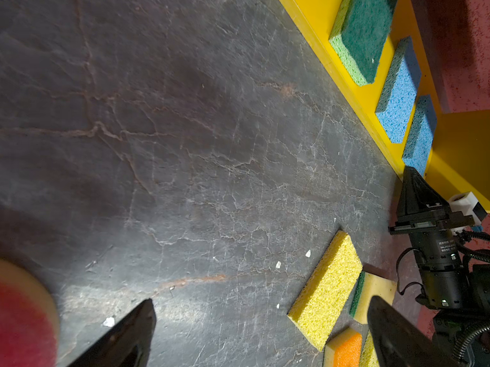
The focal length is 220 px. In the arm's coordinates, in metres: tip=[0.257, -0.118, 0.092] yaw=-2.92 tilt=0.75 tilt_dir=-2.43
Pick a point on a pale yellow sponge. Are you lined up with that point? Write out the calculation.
Pale yellow sponge: pixel (316, 309)
Where the gripper would land, going straight down: (186, 247)
Gap right in the image ≈ 0.140 m
Gap up in the image ≈ -0.103 m
Image right, in the arm's axes = (cos(yaw), sin(yaw)) = (cos(-2.92), sin(-2.92)) = (-0.976, -0.220)
Image up, in the arm's axes = (-sin(yaw), cos(yaw)) = (0.220, -0.976)
Move = gap right * image right + gap up * image up = 0.140 * (-0.976, -0.220) + (-0.103) * (0.220, -0.976) = (-0.159, 0.070) m
Goal = tip + move = (0.257, -0.118) + (-0.159, 0.070) = (0.098, -0.048) m
Length of the move = sqrt((-0.159)^2 + 0.070^2) = 0.174 m
Lined up (within 0.02 m)? 0.174 >= 0.02, so no
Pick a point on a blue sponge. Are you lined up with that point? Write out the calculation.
Blue sponge: pixel (398, 94)
Where the gripper would land, going straight down: (186, 247)
Gap right in the image ≈ 0.294 m
Gap up in the image ≈ 0.141 m
Image right, in the arm's axes = (cos(yaw), sin(yaw)) = (cos(-2.92), sin(-2.92)) = (-0.976, -0.220)
Image up, in the arm's axes = (-sin(yaw), cos(yaw)) = (0.220, -0.976)
Move = gap right * image right + gap up * image up = 0.294 * (-0.976, -0.220) + 0.141 * (0.220, -0.976) = (-0.256, -0.202) m
Goal = tip + move = (0.257, -0.118) + (-0.256, -0.202) = (0.001, -0.320) m
Length of the move = sqrt((-0.256)^2 + (-0.202)^2) = 0.326 m
Lined up (within 0.02 m)? 0.326 >= 0.02, so no
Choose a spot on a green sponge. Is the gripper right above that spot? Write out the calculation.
Green sponge: pixel (362, 24)
Where the gripper would land, going straight down: (186, 247)
Gap right in the image ≈ 0.174 m
Gap up in the image ≈ 0.183 m
Image right, in the arm's axes = (cos(yaw), sin(yaw)) = (cos(-2.92), sin(-2.92)) = (-0.976, -0.220)
Image up, in the arm's axes = (-sin(yaw), cos(yaw)) = (0.220, -0.976)
Move = gap right * image right + gap up * image up = 0.174 * (-0.976, -0.220) + 0.183 * (0.220, -0.976) = (-0.130, -0.217) m
Goal = tip + move = (0.257, -0.118) + (-0.130, -0.217) = (0.127, -0.335) m
Length of the move = sqrt((-0.130)^2 + (-0.217)^2) = 0.253 m
Lined up (within 0.02 m)? 0.253 >= 0.02, so no
